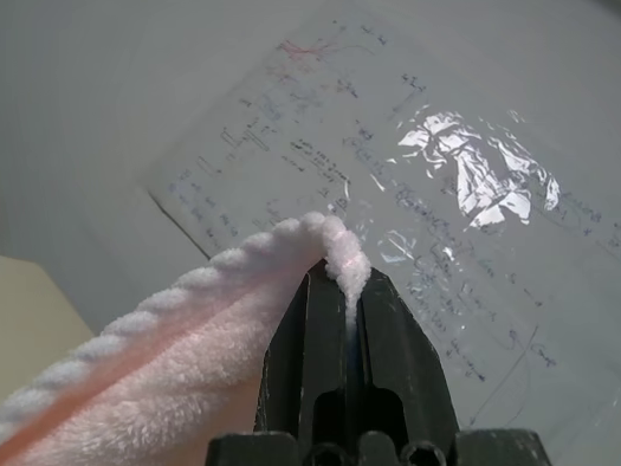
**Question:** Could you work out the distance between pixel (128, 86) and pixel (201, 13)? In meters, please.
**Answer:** 0.35 m.

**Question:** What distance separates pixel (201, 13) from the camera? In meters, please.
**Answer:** 1.54 m.

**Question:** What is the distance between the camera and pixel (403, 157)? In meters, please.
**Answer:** 1.38 m.

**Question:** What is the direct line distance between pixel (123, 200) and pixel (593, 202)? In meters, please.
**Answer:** 1.37 m.

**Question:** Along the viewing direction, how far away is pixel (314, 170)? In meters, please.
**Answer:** 1.38 m.

